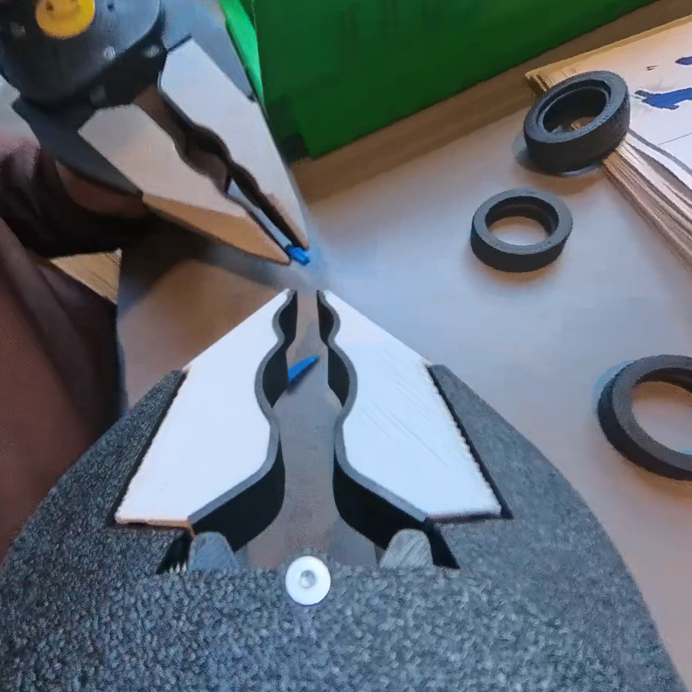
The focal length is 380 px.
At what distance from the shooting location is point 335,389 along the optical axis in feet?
0.368

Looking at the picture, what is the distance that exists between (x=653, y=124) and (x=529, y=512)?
0.727ft

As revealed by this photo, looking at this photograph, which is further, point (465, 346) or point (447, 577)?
point (465, 346)

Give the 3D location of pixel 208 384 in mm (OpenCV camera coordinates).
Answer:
(-33, 9, 88)

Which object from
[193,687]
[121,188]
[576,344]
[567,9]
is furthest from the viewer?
[567,9]

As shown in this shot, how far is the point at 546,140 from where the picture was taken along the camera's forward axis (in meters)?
0.197

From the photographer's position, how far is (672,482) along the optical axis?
5.83 inches

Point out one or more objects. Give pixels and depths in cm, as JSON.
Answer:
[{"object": "bench", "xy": [424, 312], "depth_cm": 19.6}, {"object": "green bin", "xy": [424, 14], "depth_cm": 20.6}]

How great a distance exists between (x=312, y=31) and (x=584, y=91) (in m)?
0.141

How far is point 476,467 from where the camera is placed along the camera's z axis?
2.97 inches

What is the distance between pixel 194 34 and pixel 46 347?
16.6cm

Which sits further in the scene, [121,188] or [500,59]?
[500,59]

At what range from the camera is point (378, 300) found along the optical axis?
0.672 ft

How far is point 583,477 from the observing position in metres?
0.153

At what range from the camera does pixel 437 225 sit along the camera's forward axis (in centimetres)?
21.8

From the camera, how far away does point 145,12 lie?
0.150 metres

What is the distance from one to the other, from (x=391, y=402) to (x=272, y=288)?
0.501ft

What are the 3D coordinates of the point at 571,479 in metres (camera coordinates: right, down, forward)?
(0.083, 0.049, 0.154)
